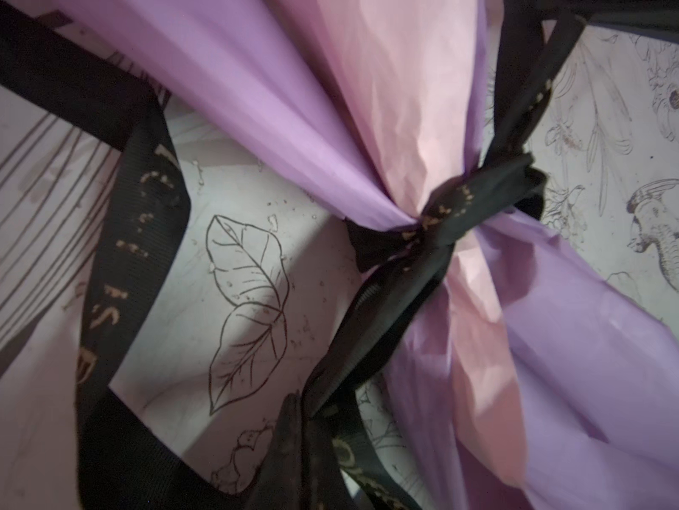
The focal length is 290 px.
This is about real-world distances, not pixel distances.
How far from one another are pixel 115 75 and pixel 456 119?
0.376 ft

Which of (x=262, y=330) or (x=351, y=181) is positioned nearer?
(x=351, y=181)

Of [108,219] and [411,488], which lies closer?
[108,219]

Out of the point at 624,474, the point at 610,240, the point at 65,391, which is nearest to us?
the point at 65,391

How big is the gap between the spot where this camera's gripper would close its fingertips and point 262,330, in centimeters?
3.0

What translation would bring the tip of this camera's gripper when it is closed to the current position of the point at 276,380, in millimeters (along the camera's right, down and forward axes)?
(-11, -5, 13)

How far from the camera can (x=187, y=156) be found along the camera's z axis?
0.101 m

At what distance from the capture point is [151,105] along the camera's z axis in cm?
9.4

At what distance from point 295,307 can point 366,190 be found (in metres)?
0.055

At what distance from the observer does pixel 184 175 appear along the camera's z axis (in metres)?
0.100

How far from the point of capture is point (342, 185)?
7.8cm

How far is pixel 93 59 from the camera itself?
88mm

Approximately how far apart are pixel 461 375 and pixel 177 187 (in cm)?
10.8

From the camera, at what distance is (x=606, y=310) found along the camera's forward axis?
0.327 ft

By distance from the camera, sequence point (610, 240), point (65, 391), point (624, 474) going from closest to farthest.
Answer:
point (65, 391) < point (624, 474) < point (610, 240)

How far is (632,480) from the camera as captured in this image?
4.69 inches

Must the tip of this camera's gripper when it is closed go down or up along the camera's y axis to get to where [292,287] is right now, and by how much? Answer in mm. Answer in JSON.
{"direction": "up", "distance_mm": 37}

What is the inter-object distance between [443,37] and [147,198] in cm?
9.7

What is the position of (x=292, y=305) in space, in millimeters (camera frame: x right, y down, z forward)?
(-20, 19, 114)

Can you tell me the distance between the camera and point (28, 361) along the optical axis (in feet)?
0.242

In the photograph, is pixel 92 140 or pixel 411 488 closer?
pixel 92 140

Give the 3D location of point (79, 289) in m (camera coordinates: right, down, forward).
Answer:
(-0.084, 0.011, 0.081)

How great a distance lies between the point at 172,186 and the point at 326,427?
88 mm

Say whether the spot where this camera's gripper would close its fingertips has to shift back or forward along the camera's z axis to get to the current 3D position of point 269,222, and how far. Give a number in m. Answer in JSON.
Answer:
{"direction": "forward", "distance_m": 0.019}

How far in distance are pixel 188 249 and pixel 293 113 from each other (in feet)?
0.201

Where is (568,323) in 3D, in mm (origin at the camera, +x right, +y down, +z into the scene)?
(70, 20, 100)

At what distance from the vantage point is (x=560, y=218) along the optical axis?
0.662 ft
